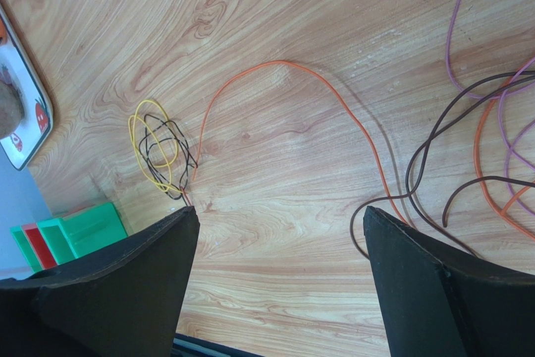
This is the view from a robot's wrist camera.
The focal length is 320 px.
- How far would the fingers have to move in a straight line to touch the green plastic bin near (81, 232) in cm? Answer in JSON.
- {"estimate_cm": 42.4}
